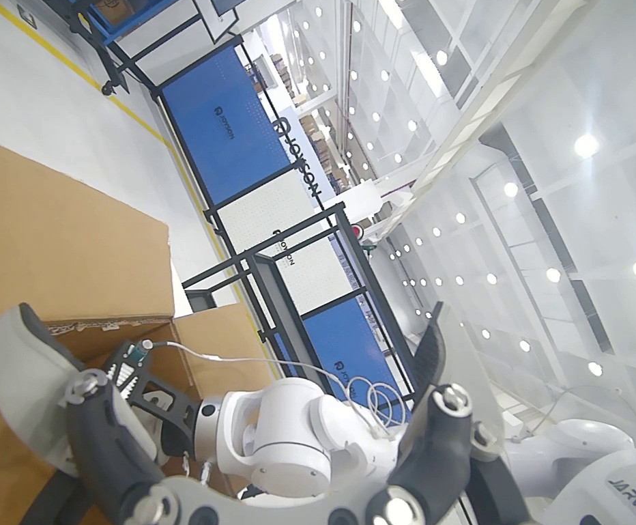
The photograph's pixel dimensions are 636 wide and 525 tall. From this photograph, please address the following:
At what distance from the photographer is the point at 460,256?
641.6 cm

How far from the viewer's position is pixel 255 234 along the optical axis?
3189 mm

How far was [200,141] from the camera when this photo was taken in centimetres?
330.1

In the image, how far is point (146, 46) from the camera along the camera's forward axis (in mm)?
2895

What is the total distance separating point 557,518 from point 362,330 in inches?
109.17

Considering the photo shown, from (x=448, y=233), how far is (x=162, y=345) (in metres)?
6.637

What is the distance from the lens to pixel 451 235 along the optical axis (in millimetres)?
6405

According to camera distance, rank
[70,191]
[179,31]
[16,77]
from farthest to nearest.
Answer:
1. [179,31]
2. [16,77]
3. [70,191]

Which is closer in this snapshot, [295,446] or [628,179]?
[295,446]

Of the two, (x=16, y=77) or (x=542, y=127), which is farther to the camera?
(x=542, y=127)

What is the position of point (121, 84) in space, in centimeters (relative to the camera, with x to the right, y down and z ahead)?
(-152.4, -140.4, 245.0)

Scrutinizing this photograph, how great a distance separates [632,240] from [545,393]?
115.55 inches

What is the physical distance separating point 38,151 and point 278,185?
2056mm

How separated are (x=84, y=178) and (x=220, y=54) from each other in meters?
2.395

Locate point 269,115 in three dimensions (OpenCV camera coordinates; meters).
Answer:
(-0.485, -1.470, 3.361)

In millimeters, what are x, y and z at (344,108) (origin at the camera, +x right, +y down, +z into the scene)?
(479, -2804, 6279)

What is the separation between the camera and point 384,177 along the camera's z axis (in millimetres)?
5961

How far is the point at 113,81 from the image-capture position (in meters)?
2.320

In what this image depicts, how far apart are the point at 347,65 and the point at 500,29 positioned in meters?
2.364

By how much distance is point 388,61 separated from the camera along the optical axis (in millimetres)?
5266

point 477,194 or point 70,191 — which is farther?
point 477,194

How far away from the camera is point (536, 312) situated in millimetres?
5460

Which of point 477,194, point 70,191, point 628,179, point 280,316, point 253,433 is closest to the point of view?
point 70,191
